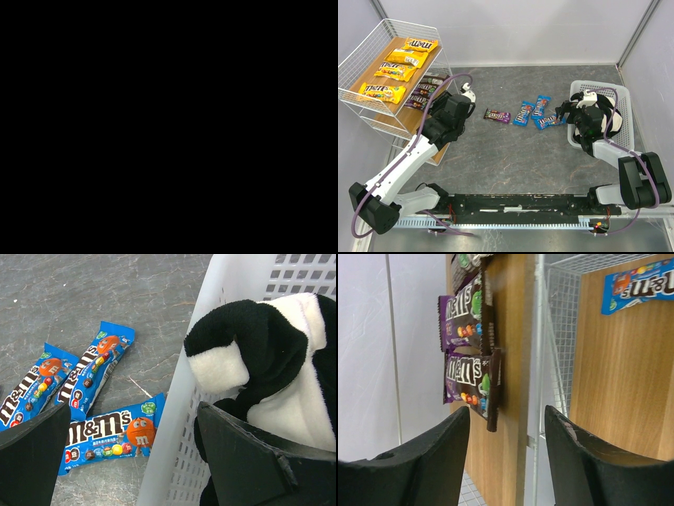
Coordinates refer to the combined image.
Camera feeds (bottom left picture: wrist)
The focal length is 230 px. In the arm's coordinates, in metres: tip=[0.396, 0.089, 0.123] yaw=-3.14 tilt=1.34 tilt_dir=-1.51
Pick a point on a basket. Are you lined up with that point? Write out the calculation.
Basket: pixel (171, 428)
Where the gripper would land if lowered vertically: (156, 436)
Error right in the image ~ 0.023 m
Error up in the image ~ -0.013 m (as if seen from straight overhead; perspective puts the point's pixel above the landing spot)
Image right, in the arm's axes = (cos(yaw), sin(yaw)) = (cos(-3.14), sin(-3.14)) = (-1.000, -0.002)
Image up, in the arm's axes = (-sin(yaw), cos(yaw)) = (0.002, -1.000)
Move = error right * image right + error up * image up = 0.023 * (-1.000, -0.002) + (-0.013) * (0.002, -1.000) = (-0.023, 0.013) m
New position = tip + move = (0.396, 0.089) + (-0.023, 0.013) = (0.373, 0.102) m
Distance to move = sqrt((-0.023)**2 + 0.013**2) = 0.026 m
Lined up (within 0.02 m)? 0.026 >= 0.02, so no
